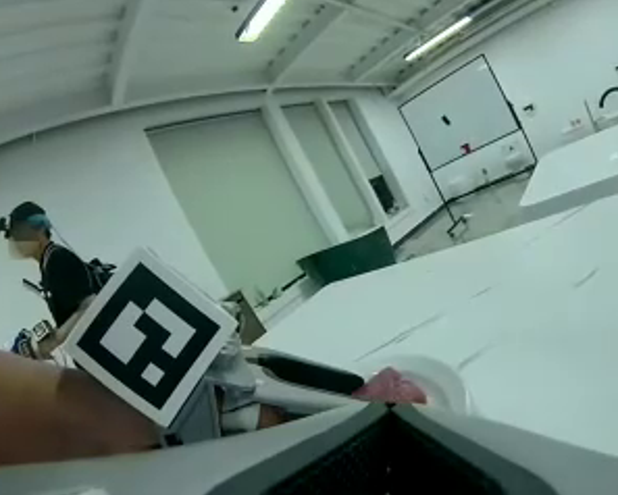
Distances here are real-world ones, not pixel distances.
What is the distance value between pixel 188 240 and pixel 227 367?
3.102 metres

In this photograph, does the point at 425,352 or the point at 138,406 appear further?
the point at 425,352

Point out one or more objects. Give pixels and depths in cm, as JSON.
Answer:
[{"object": "meat", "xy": [394, 389], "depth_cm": 20.3}]

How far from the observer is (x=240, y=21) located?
273.7 centimetres

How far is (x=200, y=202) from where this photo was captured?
3375 mm

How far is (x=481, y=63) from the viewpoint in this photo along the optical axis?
2.744 meters

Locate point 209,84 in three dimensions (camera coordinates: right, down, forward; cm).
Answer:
(-118.5, -180.3, 340.9)

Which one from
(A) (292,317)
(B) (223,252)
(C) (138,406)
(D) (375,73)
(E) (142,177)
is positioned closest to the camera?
(C) (138,406)

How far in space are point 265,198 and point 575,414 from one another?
385.2cm

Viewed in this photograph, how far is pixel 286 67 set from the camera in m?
3.661

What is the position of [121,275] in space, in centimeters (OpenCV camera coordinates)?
(-9.6, 1.4, 15.8)

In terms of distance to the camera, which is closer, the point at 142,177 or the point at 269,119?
the point at 142,177

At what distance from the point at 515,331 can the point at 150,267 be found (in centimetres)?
27.1

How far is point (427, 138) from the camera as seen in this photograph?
3.554 m

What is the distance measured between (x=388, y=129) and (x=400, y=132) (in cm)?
29.8

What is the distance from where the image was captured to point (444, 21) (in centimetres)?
371.0

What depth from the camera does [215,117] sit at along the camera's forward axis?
3691 millimetres

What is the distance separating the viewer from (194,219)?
329.9 centimetres
